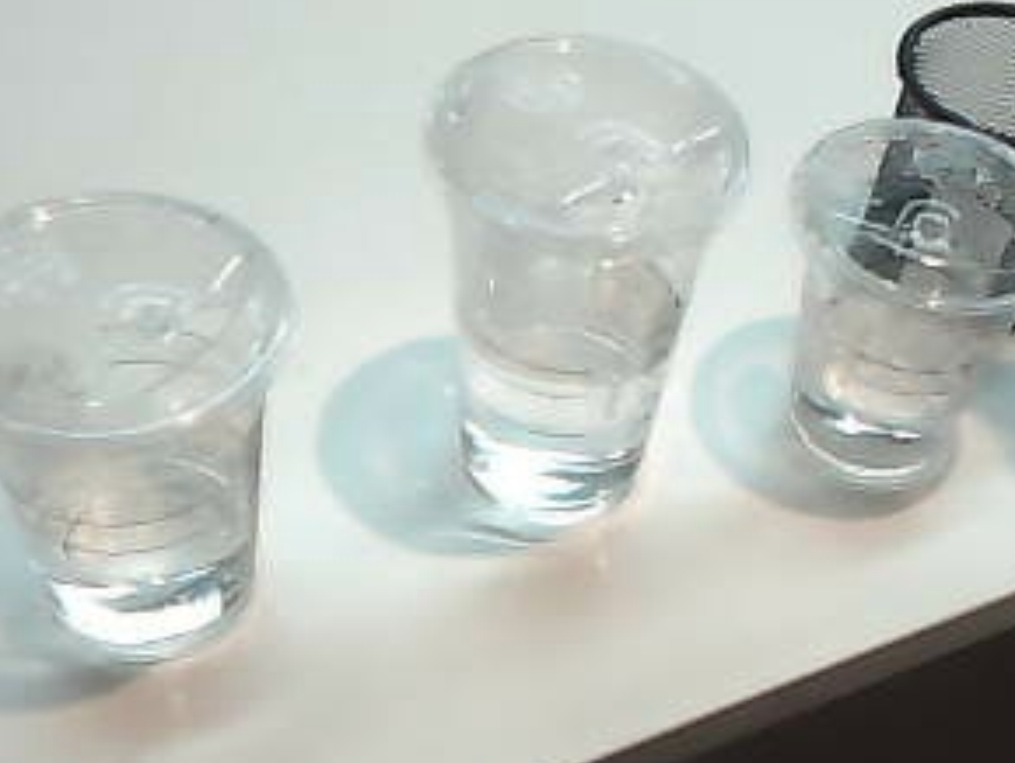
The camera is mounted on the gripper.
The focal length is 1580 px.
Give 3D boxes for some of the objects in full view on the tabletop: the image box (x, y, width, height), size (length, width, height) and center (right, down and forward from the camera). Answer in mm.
clear plastic cup: [427, 35, 319, 490], [87, 78, 150], [19, -22, 518] mm

